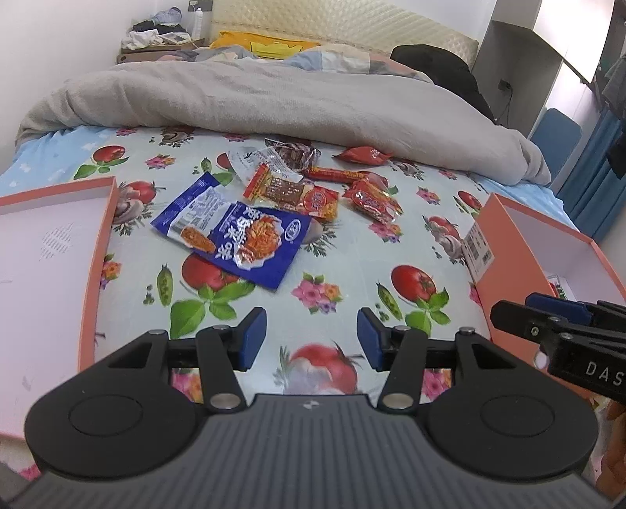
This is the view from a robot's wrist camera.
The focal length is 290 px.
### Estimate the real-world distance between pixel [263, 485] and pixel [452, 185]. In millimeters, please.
697 millimeters

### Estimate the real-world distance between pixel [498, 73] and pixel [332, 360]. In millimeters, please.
2356 millimeters

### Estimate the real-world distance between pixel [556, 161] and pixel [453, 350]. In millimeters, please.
2006 millimeters

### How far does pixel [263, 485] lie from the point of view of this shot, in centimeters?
3.6 centimeters

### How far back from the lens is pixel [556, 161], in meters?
1.312 meters

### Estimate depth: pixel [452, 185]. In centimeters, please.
62.1 centimeters

